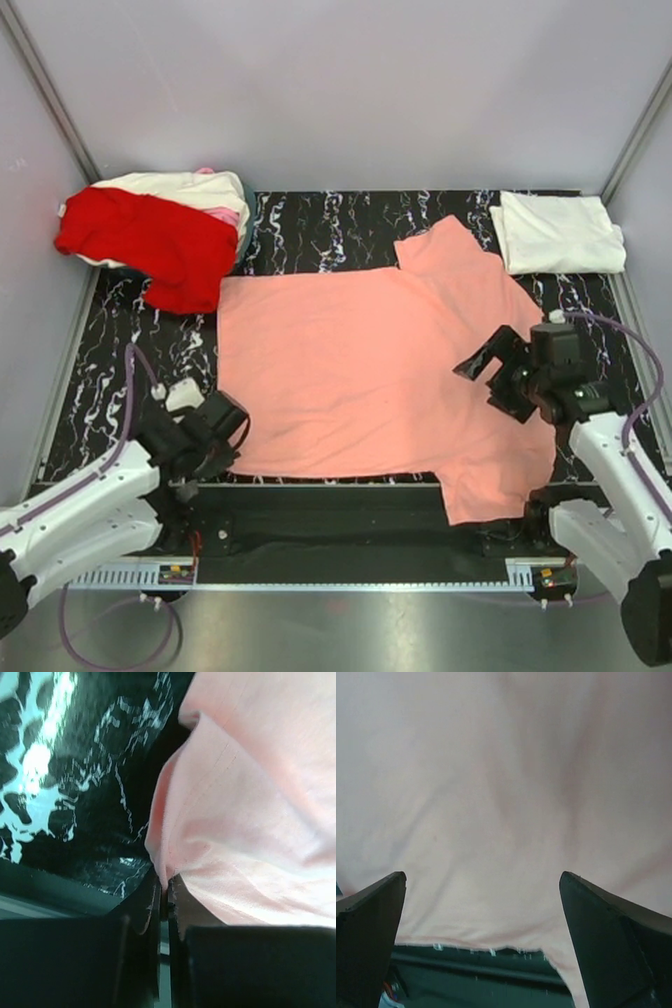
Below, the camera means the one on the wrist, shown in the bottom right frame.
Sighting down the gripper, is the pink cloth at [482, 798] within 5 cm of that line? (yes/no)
Yes

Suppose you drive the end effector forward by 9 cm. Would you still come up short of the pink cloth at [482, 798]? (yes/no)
Yes

